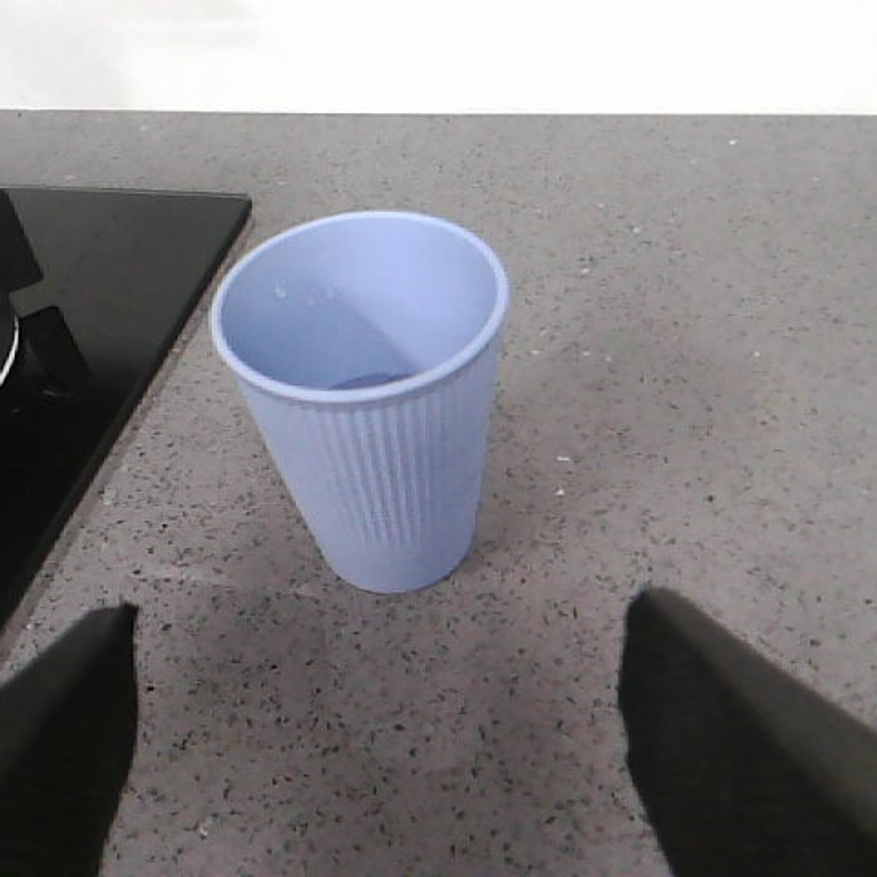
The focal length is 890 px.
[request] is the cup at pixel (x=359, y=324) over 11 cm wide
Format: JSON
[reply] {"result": false}
